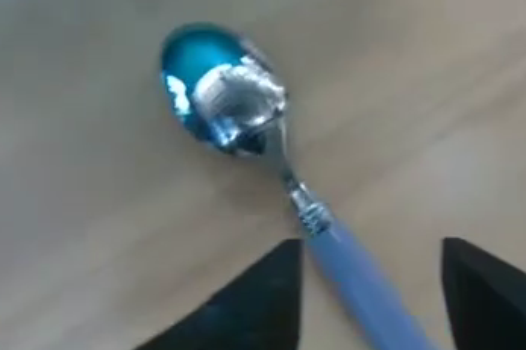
depth at the spoon seen at (229, 97): 15.6 cm
the spoon seen at (229, 97) horizontal side vs hand: left
